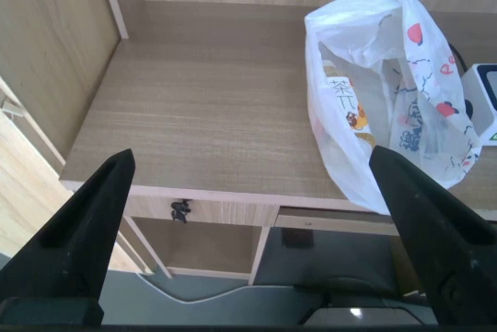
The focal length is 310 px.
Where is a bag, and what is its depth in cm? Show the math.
Pixel: (407, 110)
Edges: (310, 124), (459, 74)
Apparent size = √((459 − 310)² + (124 − 74)²) = 157 px
Real size ≈ 22.8 cm
Depth = focal length × real size ÷ apparent size = 310 × 22.8 ÷ 157 = 45.0 cm
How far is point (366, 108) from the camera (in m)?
0.50
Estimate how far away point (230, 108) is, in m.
0.50
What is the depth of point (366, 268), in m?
1.06
